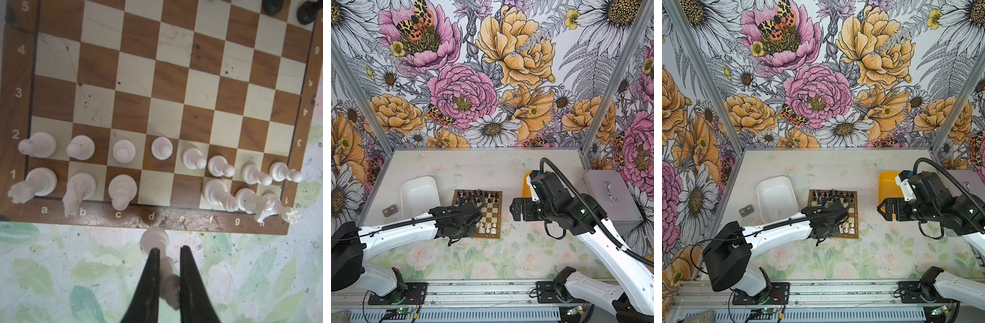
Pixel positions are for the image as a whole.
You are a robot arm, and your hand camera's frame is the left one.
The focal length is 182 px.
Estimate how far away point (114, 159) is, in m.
0.134
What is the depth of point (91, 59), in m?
0.125
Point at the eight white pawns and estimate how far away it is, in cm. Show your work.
Location: (161, 148)
Edges: (151, 148), (172, 148)
Size in pixels = 172 - 151 = 21 px
Actual size ≈ 1.6 cm
Depth = focal length * actual size / size in pixels = 182 * 1.6 / 21 = 13.9 cm
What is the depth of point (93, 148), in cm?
12.7
